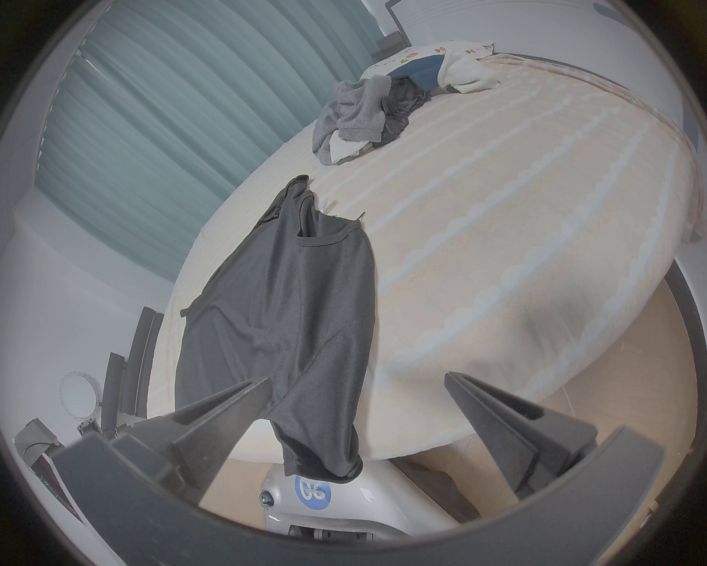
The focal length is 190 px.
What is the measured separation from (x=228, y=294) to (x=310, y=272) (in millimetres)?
252

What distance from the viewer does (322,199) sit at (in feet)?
1.115

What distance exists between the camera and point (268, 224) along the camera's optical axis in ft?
1.322

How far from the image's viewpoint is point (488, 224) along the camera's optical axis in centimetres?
15.8

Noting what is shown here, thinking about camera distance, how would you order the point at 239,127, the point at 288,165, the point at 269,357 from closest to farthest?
the point at 269,357 < the point at 288,165 < the point at 239,127

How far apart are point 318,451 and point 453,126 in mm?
491

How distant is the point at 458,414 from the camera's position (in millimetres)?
114

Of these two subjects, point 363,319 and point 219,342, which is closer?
point 363,319

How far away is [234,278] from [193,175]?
5.284ft

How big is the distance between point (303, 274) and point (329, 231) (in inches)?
2.93

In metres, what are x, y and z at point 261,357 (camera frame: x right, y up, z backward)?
(-0.122, -0.098, -0.231)

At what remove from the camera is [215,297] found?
40.6cm

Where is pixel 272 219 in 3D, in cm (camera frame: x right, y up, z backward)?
(-18.5, 14.6, -40.8)

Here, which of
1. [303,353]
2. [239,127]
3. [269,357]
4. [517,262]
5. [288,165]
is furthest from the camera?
[239,127]

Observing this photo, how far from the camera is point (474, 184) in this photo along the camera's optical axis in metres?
0.186

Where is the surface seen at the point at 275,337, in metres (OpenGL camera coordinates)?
(-0.100, -0.070, -0.232)

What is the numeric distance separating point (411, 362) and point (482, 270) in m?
0.099

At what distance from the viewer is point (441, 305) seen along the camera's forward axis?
6.03 inches

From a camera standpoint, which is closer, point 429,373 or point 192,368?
point 429,373

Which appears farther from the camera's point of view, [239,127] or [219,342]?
[239,127]

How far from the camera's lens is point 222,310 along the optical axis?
0.351m

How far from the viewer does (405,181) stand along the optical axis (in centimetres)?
24.6

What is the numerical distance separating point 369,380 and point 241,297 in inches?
11.33
